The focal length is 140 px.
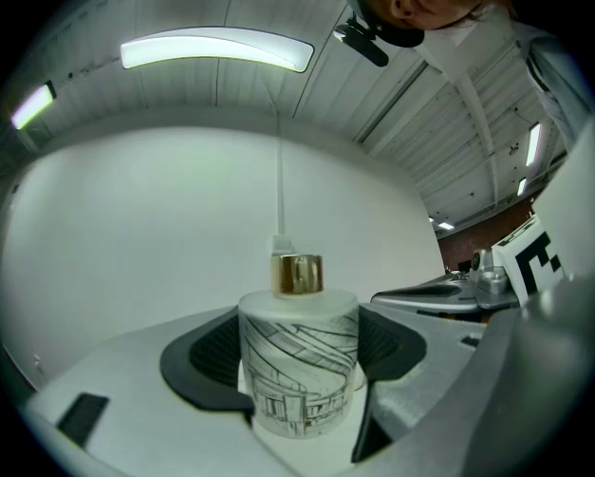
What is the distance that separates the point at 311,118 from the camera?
1185mm

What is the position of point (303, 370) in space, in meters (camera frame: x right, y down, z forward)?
(0.003, 0.082, 0.070)

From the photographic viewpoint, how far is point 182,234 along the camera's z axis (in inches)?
21.50

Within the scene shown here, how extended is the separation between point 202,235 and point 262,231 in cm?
27.7

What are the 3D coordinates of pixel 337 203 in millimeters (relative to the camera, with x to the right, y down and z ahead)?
(268, -234, 928)

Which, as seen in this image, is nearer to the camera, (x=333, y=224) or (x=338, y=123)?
(x=333, y=224)

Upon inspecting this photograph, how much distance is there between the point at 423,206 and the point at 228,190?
234.9 cm

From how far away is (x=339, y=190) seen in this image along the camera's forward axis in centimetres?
98.1

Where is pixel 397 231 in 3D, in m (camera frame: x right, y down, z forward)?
(0.878, -0.063, 1.110)

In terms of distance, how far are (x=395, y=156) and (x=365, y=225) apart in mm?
1533

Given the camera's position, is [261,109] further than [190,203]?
Yes

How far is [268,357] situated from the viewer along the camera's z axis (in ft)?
0.249

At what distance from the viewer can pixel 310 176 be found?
929mm

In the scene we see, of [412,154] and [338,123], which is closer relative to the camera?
[338,123]

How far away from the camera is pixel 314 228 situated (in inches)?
31.25

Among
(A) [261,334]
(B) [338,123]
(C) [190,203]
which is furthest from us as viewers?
(B) [338,123]

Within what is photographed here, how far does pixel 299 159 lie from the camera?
3.124 ft

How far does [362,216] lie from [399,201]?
0.743 metres

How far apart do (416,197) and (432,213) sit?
9.368 feet

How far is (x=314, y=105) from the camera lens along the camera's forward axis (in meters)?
1.063

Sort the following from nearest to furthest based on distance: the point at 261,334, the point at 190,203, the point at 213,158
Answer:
the point at 261,334
the point at 190,203
the point at 213,158

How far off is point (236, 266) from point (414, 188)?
2.387m

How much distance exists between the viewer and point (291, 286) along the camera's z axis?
92 mm
